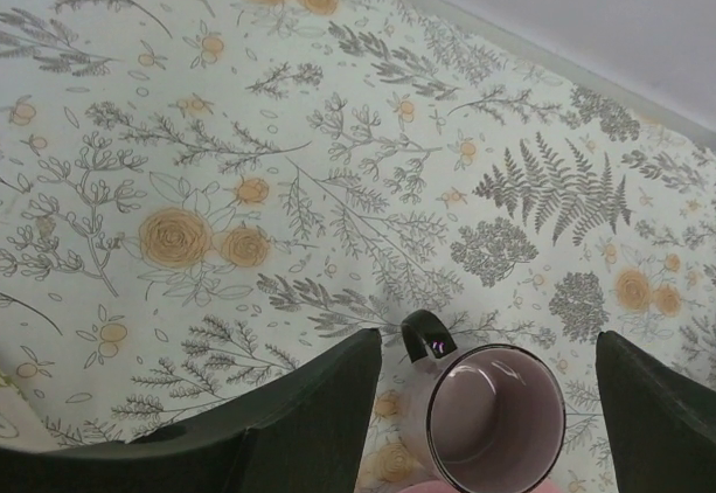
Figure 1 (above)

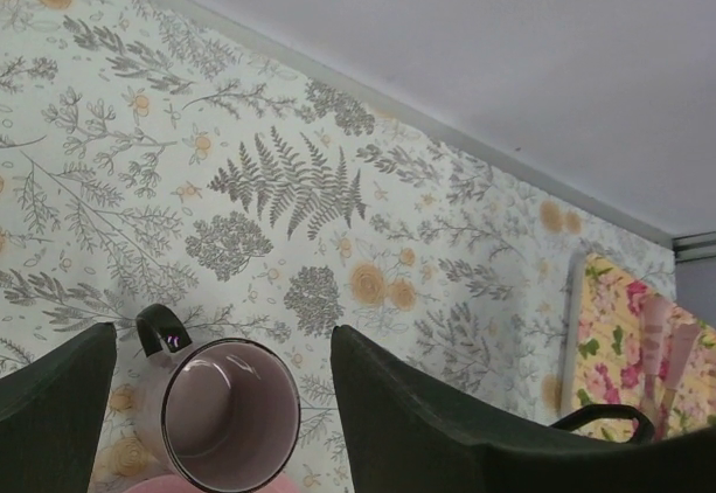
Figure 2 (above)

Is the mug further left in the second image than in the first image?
yes
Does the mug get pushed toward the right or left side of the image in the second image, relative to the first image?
left
